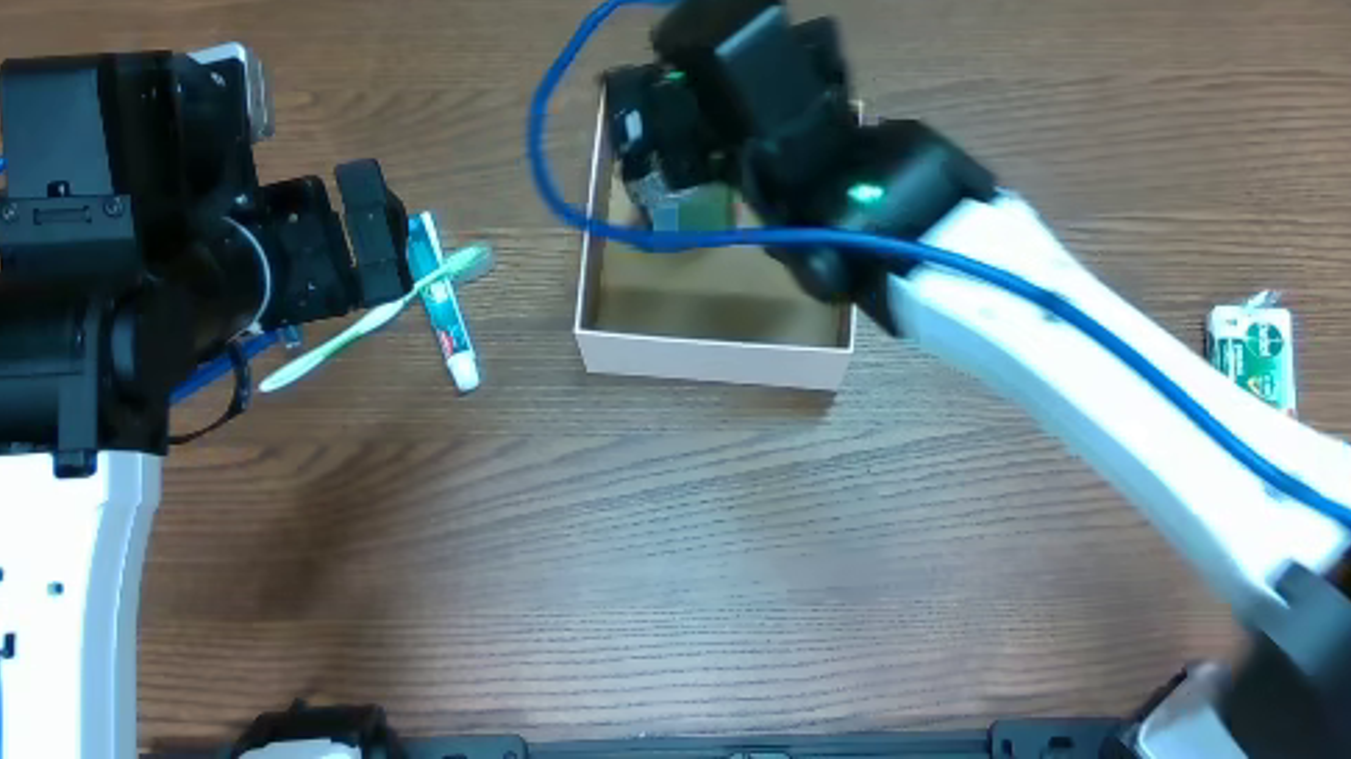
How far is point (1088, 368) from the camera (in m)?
0.47
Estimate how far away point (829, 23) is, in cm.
70.3
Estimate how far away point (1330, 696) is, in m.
0.40
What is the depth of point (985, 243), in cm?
50.6
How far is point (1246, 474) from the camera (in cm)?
43.8
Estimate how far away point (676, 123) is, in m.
0.68
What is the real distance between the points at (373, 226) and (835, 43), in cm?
27.8
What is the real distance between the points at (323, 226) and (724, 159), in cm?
19.6
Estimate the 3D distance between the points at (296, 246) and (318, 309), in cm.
3.1
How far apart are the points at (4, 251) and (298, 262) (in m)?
0.14
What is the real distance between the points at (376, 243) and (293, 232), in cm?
3.8
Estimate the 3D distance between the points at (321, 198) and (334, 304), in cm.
4.8
